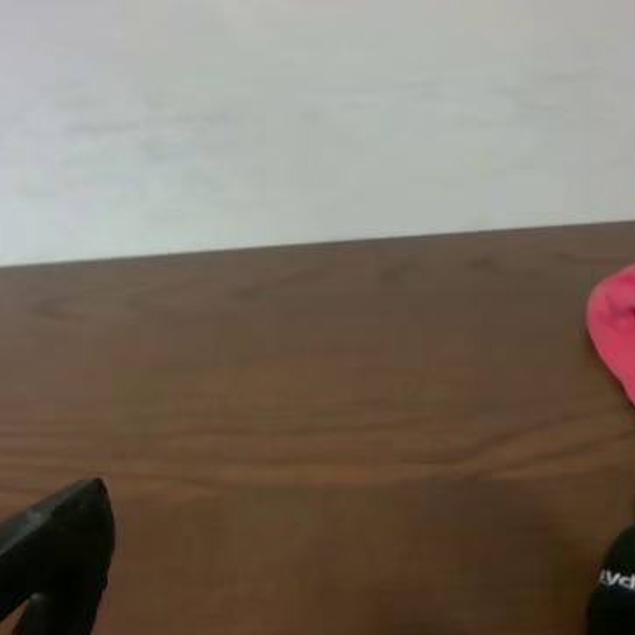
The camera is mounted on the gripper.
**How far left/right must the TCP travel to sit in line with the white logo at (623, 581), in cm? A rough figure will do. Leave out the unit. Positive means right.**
10

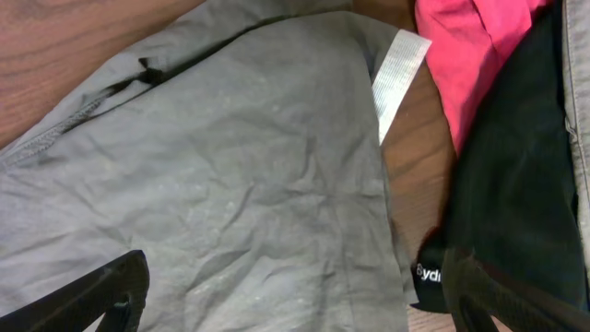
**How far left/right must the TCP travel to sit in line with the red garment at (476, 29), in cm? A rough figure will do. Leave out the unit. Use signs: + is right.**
14

